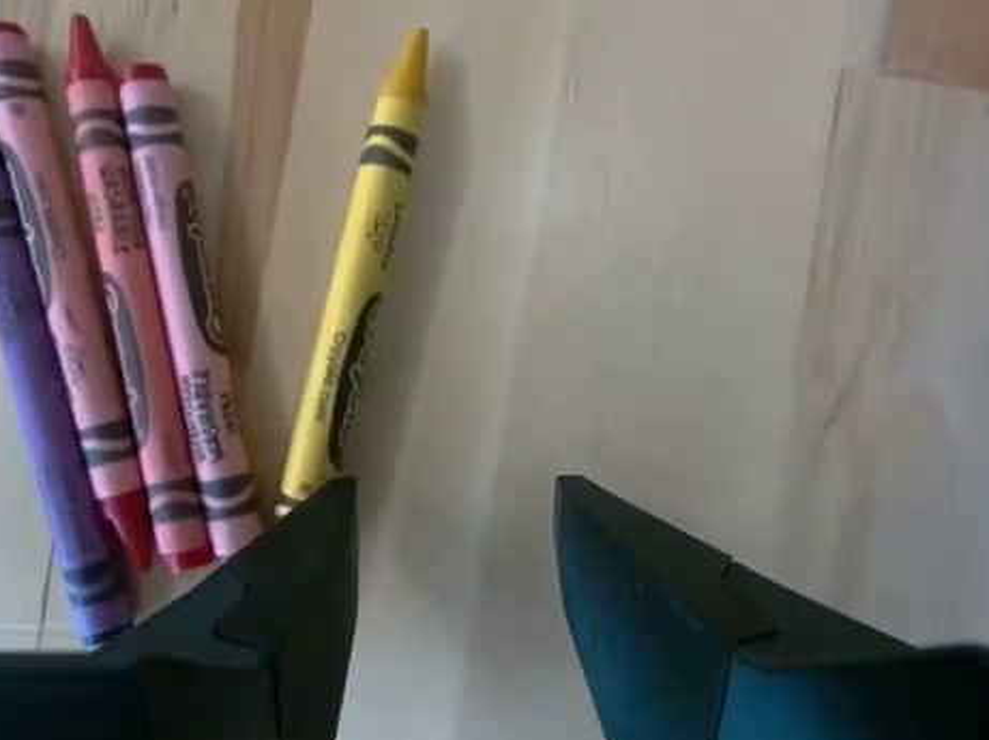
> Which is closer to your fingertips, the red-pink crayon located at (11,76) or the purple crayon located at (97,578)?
The purple crayon.
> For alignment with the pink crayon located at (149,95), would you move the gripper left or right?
Left.
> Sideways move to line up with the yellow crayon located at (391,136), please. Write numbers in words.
Left: one centimetre.
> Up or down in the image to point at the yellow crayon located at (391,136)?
Up.
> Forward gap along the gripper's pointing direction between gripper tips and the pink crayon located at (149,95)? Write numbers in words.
Two centimetres.
